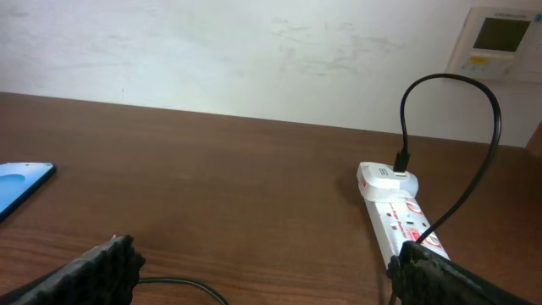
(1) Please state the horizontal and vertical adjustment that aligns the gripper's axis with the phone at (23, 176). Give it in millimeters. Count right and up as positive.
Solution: -332, -112
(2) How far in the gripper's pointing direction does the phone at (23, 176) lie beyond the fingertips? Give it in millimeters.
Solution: 245
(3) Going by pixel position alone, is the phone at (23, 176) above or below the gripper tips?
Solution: above
